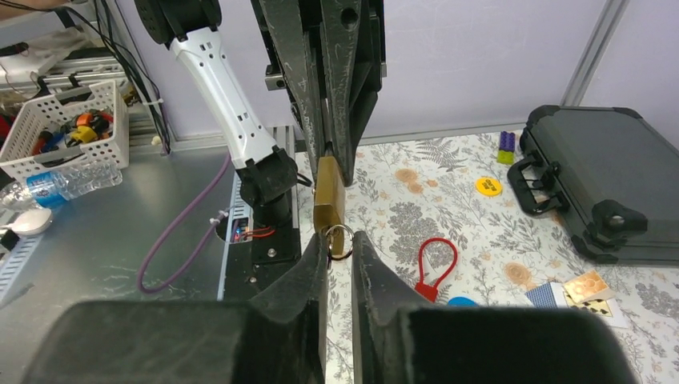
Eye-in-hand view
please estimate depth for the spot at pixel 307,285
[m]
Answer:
0.087 meters
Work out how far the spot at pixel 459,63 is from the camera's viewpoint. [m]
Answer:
0.805 meters
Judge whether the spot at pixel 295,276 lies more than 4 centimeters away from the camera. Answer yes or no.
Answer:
Yes
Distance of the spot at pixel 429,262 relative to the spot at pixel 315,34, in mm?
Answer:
460 millimeters
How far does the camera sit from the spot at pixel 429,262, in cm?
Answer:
56.3 centimeters
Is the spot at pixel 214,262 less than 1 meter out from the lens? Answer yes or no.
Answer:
Yes
